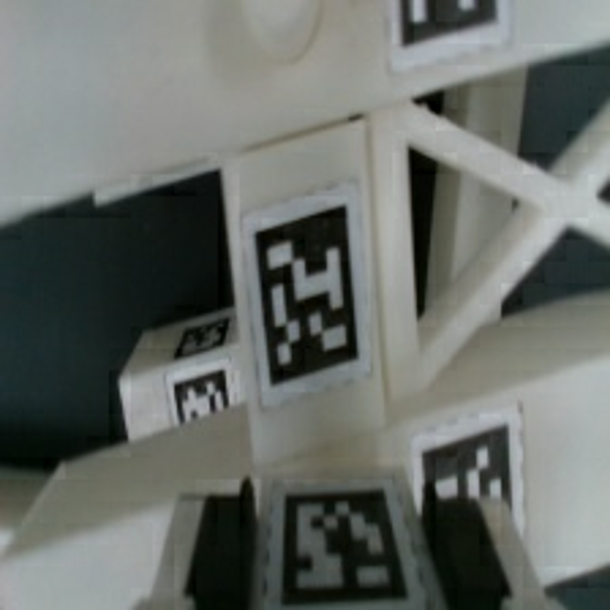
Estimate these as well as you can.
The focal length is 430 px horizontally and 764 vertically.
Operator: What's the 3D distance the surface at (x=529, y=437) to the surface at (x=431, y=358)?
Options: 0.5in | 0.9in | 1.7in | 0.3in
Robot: 0.9in
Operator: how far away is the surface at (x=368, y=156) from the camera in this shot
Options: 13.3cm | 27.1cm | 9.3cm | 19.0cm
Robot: 9.3cm
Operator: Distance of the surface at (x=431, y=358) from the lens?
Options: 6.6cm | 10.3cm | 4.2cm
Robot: 10.3cm
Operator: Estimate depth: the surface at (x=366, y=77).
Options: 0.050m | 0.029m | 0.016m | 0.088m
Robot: 0.088m
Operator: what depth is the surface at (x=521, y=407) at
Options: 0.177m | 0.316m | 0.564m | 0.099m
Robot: 0.099m
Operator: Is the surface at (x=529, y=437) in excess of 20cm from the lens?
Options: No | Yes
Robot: No
